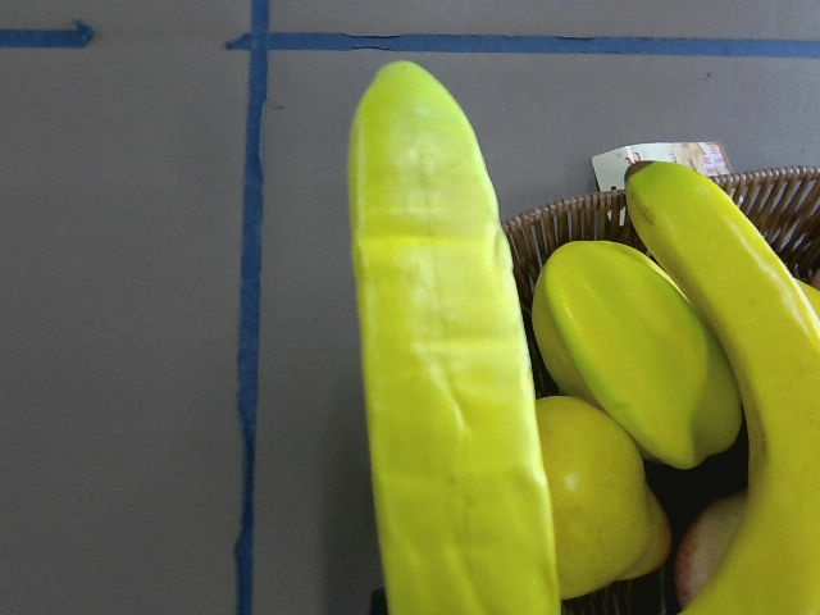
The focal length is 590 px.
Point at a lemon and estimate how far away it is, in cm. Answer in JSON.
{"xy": [596, 492], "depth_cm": 20.8}
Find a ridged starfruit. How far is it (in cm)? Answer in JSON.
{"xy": [634, 347], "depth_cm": 22.3}
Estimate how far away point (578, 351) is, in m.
0.227
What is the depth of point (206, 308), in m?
0.295
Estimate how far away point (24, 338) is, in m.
0.289
